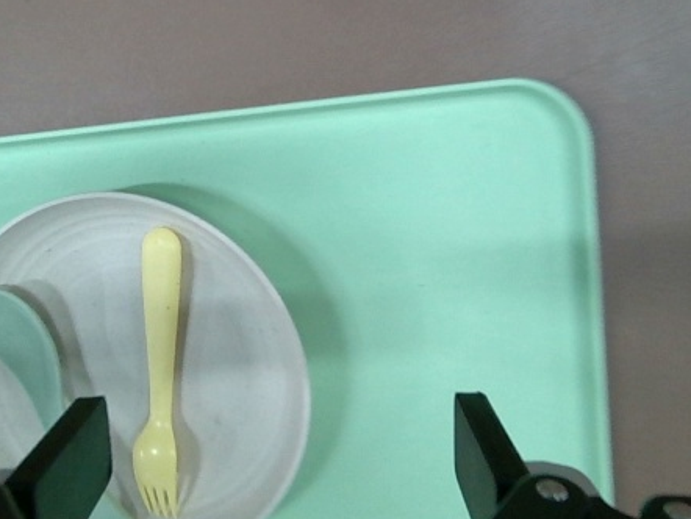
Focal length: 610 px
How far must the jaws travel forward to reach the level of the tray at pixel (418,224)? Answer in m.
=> 0.135 m
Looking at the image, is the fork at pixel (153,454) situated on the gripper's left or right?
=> left
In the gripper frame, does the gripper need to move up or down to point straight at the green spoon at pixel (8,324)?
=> down
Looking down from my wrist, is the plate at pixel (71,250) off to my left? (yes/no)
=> yes
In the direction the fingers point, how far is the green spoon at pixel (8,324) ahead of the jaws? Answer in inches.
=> 6.0 in
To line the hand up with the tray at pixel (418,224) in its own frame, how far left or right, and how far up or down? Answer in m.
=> 0.059 m right, then 0.026 m up
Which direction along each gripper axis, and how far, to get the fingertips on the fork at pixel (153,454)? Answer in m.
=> 0.077 m left, then 0.099 m down, then 0.145 m forward
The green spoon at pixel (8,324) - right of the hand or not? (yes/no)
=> no
